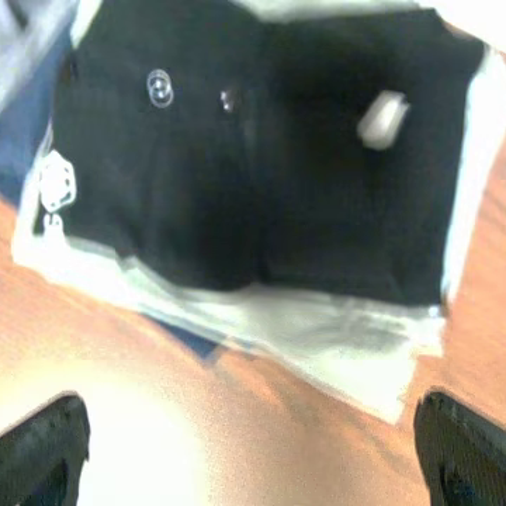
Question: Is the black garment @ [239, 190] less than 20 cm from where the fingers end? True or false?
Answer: True.

